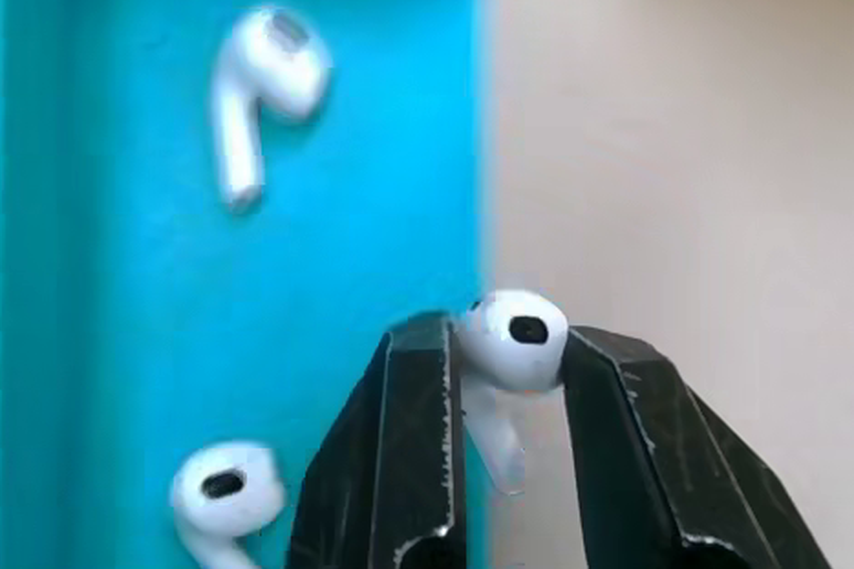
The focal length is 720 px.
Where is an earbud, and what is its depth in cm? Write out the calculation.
Pixel: (260, 46)
Edges: (216, 156), (304, 24)
Size in the image = √((304 - 216)² + (156 - 24)²) = 159 px
True size ≈ 3.0 cm
Distance = focal length · true size / size in the image = 720 · 3.0 / 159 = 13.6 cm
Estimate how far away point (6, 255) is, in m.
0.094
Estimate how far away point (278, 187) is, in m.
0.130
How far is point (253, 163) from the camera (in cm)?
12.6
